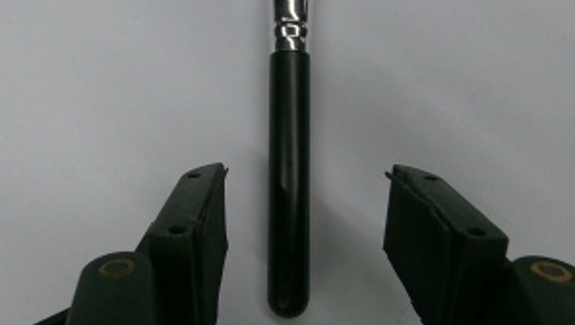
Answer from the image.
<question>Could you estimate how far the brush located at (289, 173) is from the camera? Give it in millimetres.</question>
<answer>117 mm.</answer>
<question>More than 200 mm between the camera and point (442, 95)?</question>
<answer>No.</answer>
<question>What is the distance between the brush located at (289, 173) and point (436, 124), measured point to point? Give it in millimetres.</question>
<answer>49 mm.</answer>
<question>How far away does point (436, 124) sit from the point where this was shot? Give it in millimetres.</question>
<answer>131 mm.</answer>
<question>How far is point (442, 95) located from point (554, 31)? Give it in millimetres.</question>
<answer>42 mm.</answer>
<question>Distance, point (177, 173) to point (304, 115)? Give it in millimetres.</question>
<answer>42 mm.</answer>
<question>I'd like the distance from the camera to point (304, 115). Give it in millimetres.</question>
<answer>120 mm.</answer>
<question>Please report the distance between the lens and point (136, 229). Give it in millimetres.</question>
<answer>123 mm.</answer>
